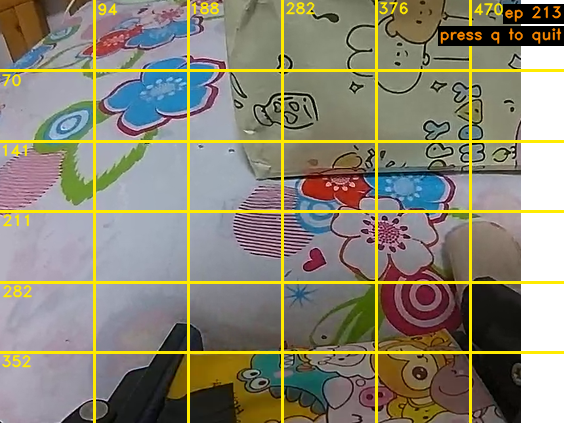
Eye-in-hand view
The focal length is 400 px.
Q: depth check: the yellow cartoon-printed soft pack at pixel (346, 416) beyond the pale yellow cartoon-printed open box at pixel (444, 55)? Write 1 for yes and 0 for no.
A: 0
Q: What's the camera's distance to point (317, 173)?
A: about 6.9 inches
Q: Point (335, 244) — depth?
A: about 6.0 inches
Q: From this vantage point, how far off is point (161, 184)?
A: about 7.4 inches
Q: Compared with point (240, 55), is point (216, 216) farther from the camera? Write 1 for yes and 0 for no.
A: 1
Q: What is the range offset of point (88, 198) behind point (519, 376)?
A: about 4.8 inches
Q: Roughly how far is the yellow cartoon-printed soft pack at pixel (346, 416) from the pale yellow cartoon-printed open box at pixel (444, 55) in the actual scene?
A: about 4.7 inches
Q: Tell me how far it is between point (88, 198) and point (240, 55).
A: about 4.2 inches
